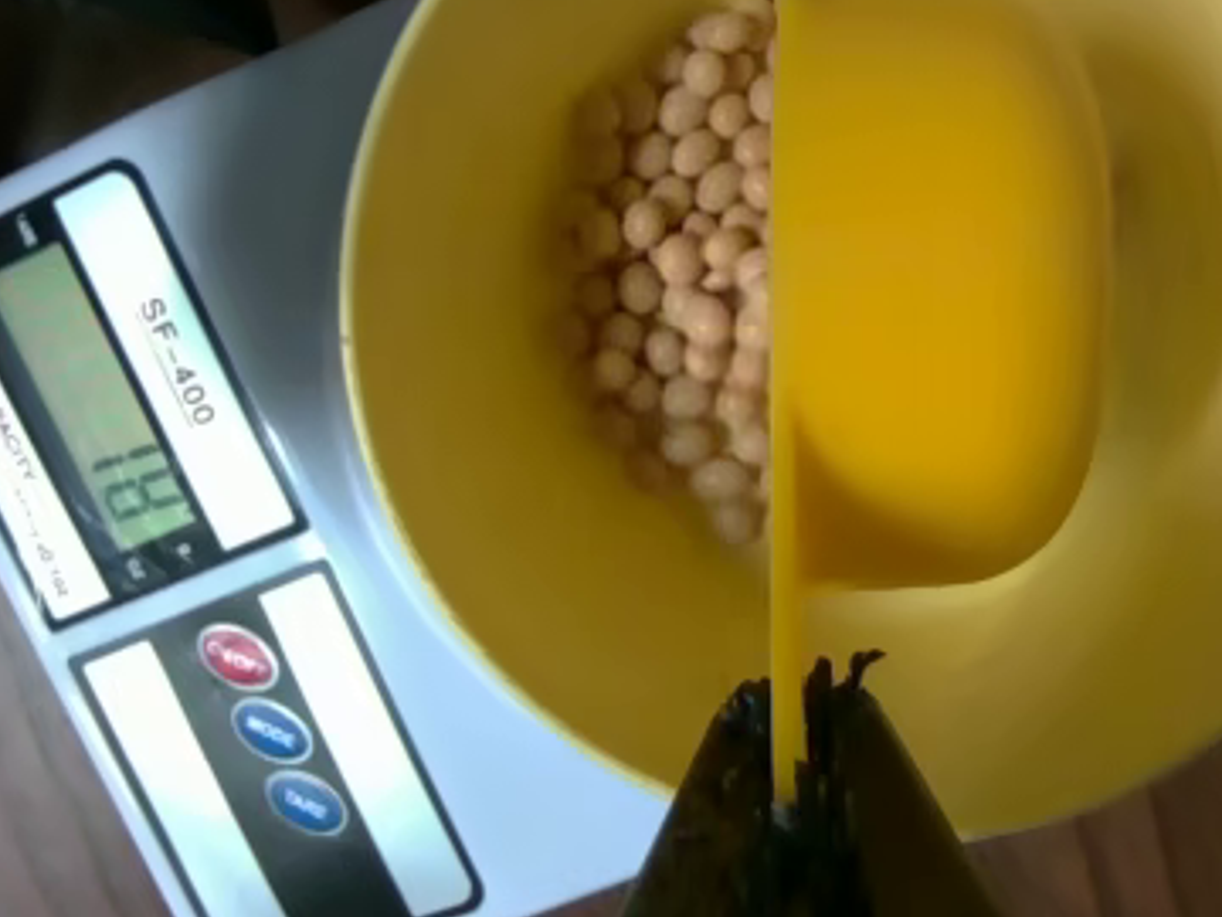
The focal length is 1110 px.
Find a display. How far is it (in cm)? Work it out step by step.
Location: (39, 293)
Edge pixels: (11, 263), (150, 539)
Size in pixels = √((150 − 11)² + (539 − 263)²) = 309 px
Actual size ≈ 5.2 cm
Depth = focal length × actual size ÷ size in pixels = 1110 × 5.2 ÷ 309 = 18.7 cm
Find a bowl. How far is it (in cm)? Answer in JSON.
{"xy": [1070, 670], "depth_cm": 14.7}
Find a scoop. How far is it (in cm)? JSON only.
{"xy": [935, 276], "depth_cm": 10.9}
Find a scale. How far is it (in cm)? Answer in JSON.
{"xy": [361, 813], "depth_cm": 19.5}
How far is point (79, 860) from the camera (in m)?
0.218
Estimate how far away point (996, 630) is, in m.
0.159
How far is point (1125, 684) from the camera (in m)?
0.140
